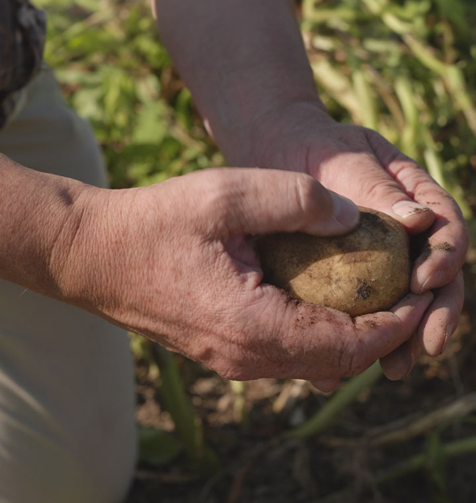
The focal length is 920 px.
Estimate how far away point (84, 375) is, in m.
0.588
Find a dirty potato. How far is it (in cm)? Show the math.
Position in the image: (341, 265)
Endpoints: (262, 266), (408, 265)
Size in pixels = √((408 − 262)² + (266 − 265)²) = 146 px
Physical size ≈ 7.4 cm
Distance from the camera = focal length × physical size ÷ size in pixels = 920 × 7.4 ÷ 146 = 46.6 cm
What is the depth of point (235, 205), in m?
0.417
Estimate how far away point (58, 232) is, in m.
0.415
